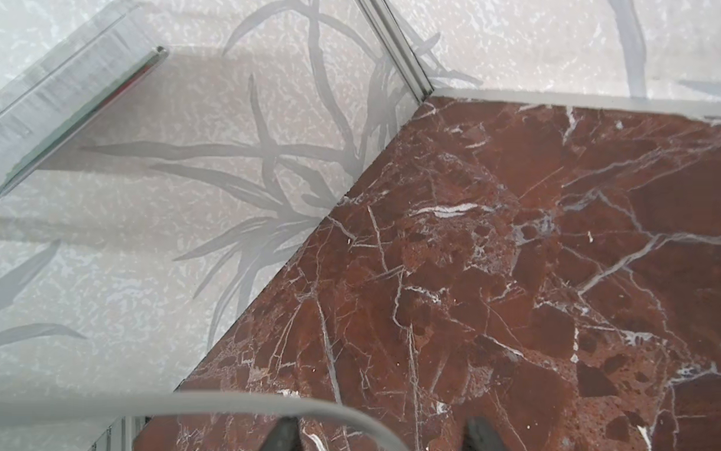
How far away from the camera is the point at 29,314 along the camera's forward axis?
1.926ft

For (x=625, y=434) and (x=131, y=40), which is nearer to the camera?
(x=625, y=434)

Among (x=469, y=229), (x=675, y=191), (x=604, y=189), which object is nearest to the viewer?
(x=675, y=191)

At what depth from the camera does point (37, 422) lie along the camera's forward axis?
0.631 meters

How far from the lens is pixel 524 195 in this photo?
0.446 m

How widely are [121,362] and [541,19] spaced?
30.38 inches

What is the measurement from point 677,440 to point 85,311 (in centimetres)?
71.3

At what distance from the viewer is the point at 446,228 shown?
490mm

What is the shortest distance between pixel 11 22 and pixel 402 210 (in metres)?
0.528

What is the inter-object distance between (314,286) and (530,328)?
1.025 ft

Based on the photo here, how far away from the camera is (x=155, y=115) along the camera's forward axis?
587 mm

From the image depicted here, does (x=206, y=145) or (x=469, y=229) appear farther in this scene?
(x=206, y=145)

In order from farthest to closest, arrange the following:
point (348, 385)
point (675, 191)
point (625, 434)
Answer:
point (348, 385), point (675, 191), point (625, 434)

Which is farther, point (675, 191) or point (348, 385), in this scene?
point (348, 385)

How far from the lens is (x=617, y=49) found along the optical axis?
43.0cm

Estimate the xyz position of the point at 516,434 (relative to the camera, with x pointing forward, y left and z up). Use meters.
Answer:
(0.312, -0.122, -0.151)

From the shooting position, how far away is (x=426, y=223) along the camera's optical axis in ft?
1.700

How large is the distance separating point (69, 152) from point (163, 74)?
158 mm

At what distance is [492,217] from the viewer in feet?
1.495

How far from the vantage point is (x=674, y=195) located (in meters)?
0.344

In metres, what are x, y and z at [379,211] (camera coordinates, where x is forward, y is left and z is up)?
(0.596, -0.030, 0.021)

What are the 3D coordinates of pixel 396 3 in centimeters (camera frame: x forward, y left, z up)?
(65.0, -6.1, 34.8)

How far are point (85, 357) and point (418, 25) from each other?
2.368 feet
